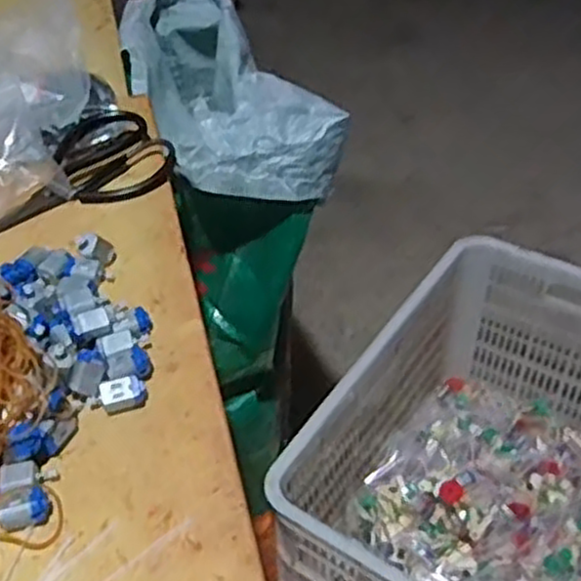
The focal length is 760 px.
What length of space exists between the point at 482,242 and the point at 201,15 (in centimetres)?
56.4

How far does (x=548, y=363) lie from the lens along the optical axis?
130.9 cm

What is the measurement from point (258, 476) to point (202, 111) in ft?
1.416

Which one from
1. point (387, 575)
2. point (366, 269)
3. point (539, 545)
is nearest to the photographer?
point (387, 575)

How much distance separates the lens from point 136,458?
1.449 feet

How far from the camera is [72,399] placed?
46.4 cm

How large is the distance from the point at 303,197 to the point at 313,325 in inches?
32.94

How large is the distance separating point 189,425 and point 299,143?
0.313 metres

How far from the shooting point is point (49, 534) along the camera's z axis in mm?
406

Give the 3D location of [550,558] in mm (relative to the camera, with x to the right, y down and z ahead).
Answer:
(339, 354, 1052)

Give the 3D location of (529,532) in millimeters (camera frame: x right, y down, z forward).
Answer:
(320, 328, 1074)

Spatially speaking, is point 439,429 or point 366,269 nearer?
point 439,429

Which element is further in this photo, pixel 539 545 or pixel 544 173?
pixel 544 173

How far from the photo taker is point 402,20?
7.312ft

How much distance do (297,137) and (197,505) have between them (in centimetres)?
36.7

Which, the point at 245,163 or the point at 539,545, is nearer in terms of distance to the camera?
the point at 245,163

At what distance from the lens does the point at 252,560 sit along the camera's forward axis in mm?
394

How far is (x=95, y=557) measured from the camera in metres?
0.397

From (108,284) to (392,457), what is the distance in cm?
76.5

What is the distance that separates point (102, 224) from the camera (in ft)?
1.994

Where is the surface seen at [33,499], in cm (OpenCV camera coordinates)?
(-14.1, 11.5, 40.5)

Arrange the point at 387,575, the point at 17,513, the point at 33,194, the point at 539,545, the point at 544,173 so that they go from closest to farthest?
the point at 17,513
the point at 33,194
the point at 387,575
the point at 539,545
the point at 544,173

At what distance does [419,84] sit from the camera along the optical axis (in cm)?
220.1
